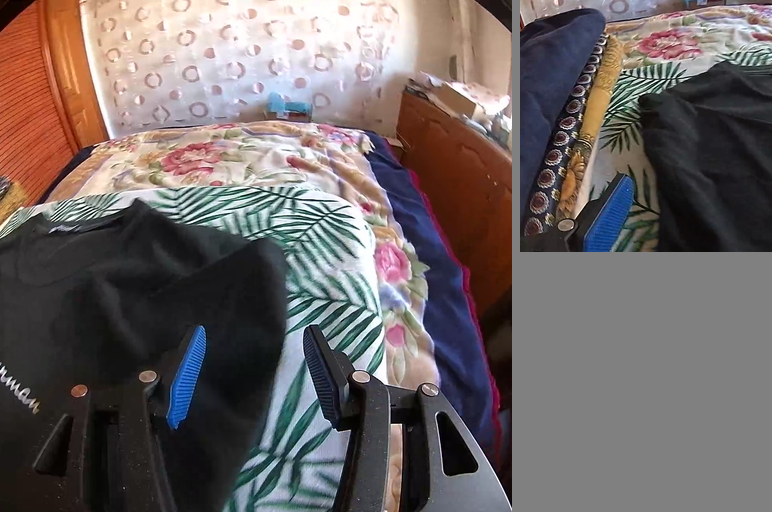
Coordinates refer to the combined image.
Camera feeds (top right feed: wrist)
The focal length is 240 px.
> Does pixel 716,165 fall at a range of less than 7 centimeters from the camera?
No.
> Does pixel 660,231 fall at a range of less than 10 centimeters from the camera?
No.
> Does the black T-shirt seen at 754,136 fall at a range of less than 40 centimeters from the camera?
Yes.
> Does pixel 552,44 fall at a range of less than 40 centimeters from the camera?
Yes.
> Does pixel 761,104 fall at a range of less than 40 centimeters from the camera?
Yes.
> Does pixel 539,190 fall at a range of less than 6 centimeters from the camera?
No.
